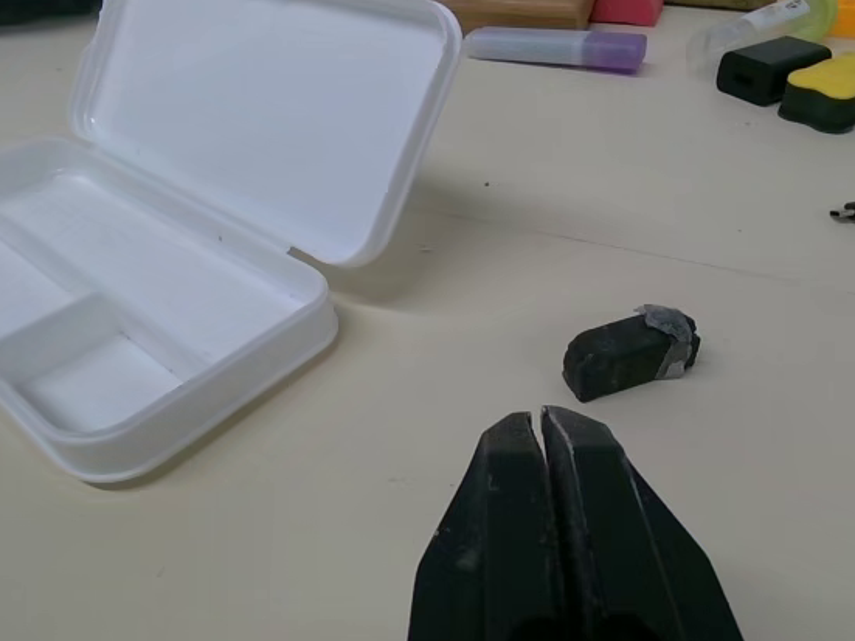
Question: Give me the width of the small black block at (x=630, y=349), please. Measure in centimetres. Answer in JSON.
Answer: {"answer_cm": 2.1}

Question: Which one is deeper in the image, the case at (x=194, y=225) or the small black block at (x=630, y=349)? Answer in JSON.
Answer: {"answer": "case"}

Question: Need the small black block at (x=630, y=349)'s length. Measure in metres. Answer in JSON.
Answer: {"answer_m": 0.042}

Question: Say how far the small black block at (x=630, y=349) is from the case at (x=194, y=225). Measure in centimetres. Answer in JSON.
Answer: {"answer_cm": 17.7}

